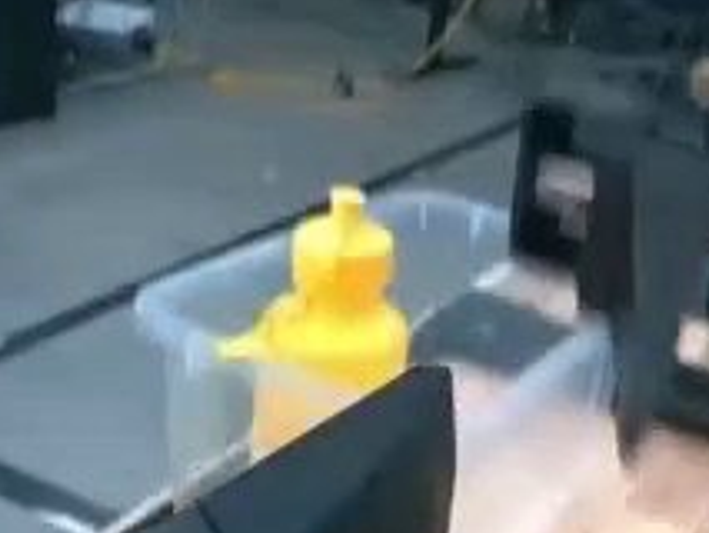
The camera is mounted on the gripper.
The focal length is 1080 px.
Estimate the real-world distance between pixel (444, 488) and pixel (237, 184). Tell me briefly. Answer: 343 cm
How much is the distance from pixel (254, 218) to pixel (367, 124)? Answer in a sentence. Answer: They're about 108 cm apart.
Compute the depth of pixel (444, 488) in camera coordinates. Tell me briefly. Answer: 10 cm.
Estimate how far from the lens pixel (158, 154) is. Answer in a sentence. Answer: That's 368 cm.
